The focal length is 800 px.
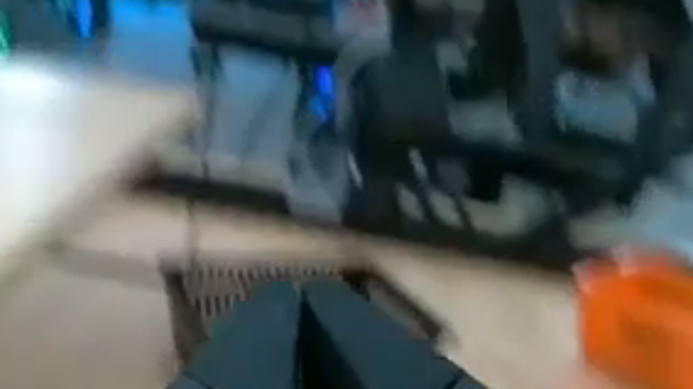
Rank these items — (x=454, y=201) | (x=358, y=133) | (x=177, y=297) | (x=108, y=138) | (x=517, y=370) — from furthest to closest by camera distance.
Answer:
1. (x=454, y=201)
2. (x=358, y=133)
3. (x=517, y=370)
4. (x=177, y=297)
5. (x=108, y=138)

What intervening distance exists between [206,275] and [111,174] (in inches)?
6.78

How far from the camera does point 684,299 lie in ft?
2.189

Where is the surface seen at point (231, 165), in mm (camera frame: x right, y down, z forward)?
(-131, -33, 878)

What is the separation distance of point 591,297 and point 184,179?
403 millimetres

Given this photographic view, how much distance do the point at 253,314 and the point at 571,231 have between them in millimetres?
745

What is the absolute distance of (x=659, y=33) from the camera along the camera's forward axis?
14.25 inches

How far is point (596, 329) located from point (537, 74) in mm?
316

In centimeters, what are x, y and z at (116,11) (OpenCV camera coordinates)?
(-121.4, -96.8, 401.7)

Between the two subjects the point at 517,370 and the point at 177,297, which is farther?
the point at 517,370

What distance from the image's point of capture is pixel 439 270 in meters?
0.738

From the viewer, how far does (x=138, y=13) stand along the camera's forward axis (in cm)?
402.8

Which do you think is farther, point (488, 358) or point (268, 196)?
point (268, 196)

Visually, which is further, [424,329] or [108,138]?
[424,329]

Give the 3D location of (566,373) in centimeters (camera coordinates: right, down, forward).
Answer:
(15.0, 12.4, 59.1)

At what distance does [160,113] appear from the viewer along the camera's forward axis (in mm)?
478

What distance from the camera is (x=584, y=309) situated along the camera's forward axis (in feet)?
2.016

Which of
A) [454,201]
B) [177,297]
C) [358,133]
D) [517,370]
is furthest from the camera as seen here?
[454,201]

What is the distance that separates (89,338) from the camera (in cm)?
49.5

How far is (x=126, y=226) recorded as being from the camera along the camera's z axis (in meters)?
0.687

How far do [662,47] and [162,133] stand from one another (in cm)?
25.3

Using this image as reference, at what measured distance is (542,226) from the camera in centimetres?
79.7

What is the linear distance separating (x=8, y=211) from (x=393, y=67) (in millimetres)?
501
